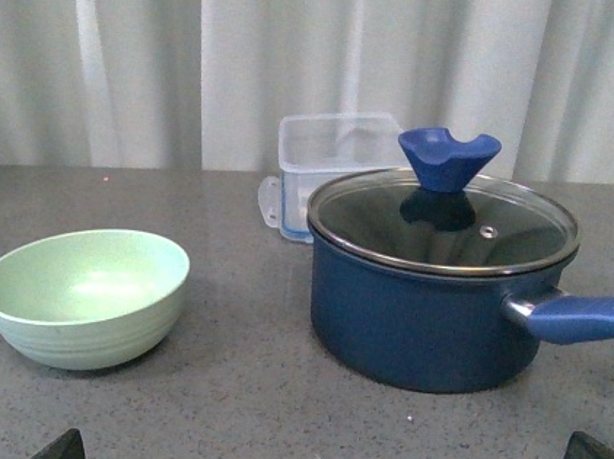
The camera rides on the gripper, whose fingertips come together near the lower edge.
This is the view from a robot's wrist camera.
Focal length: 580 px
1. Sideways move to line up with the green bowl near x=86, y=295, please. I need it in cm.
14.1 cm left
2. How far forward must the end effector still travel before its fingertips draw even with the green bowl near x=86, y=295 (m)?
~0.302 m
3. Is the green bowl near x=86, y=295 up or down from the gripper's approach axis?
down
